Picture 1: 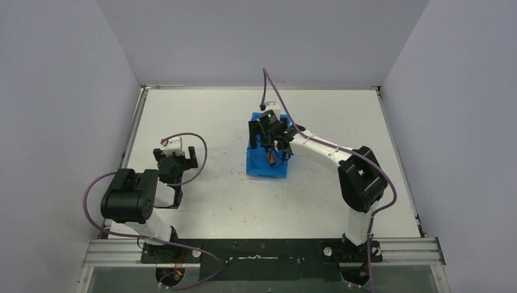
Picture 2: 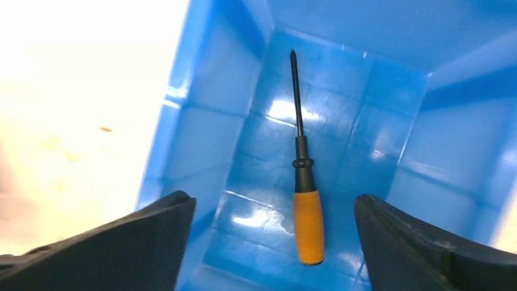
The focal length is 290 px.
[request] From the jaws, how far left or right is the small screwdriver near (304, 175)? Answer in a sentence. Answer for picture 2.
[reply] Laterally, the small screwdriver near (304, 175) lies away from the gripper tips by 2.4 centimetres to the right.
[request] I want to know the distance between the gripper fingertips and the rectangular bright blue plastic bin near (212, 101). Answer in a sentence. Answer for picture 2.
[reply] The Euclidean distance from the gripper fingertips to the rectangular bright blue plastic bin near (212, 101) is 7.0 centimetres.
